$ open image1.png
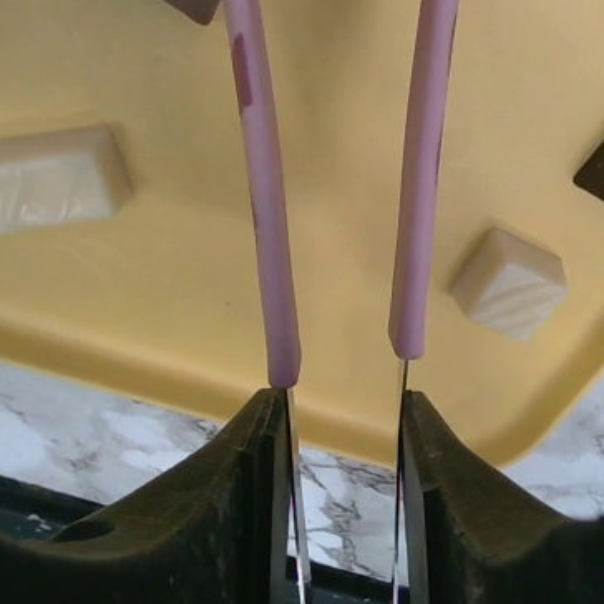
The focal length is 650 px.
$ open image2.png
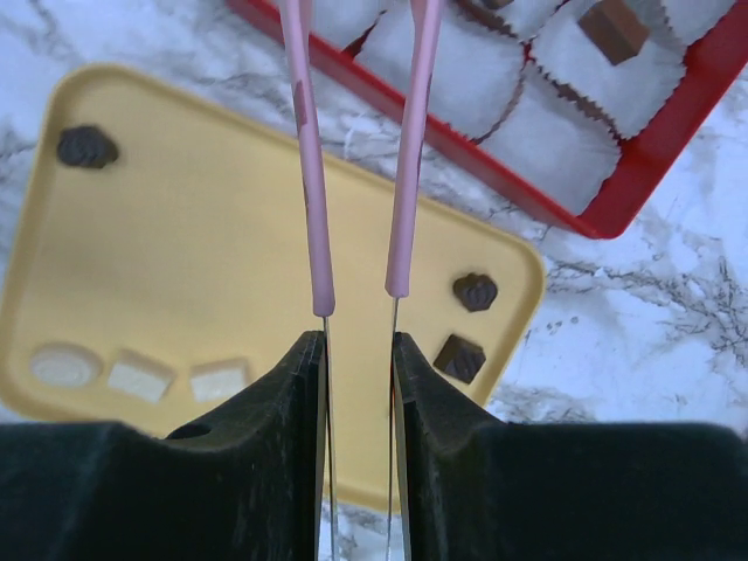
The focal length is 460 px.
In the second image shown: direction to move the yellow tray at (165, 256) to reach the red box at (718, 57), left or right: right
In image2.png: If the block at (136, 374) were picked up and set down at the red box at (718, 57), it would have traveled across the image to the right.
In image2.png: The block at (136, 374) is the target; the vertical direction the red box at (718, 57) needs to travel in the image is down.
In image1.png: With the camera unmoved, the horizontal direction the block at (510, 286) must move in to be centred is left.
